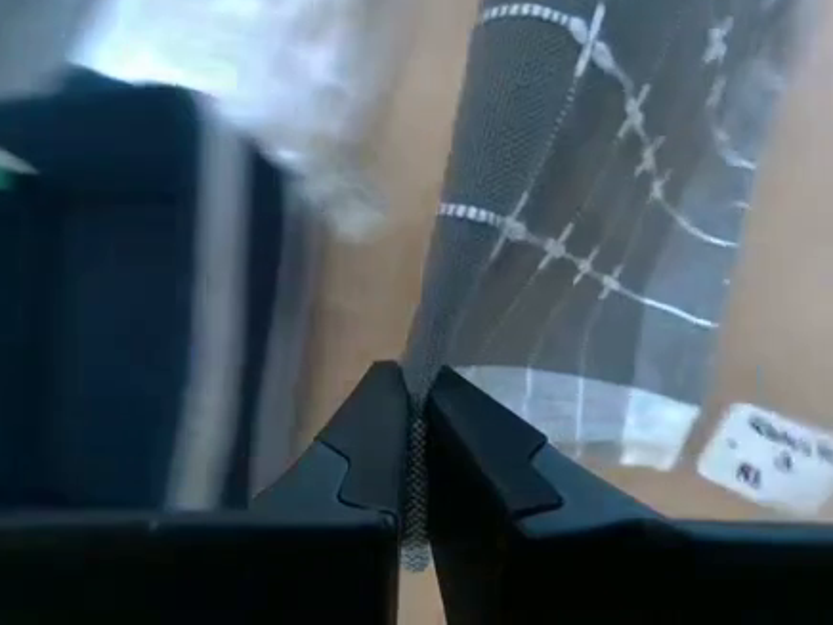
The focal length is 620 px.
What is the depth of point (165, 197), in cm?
42.0
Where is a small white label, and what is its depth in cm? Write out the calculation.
Position in the image: (780, 461)
Edges: (764, 505), (793, 422)
Apparent size = √((793 − 764)² + (505 − 422)²) = 88 px
Actual size ≈ 3.6 cm
Depth = focal length × actual size / apparent size = 620 × 3.6 / 88 = 25.4 cm
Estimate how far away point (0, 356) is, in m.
0.453
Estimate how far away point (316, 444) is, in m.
0.074
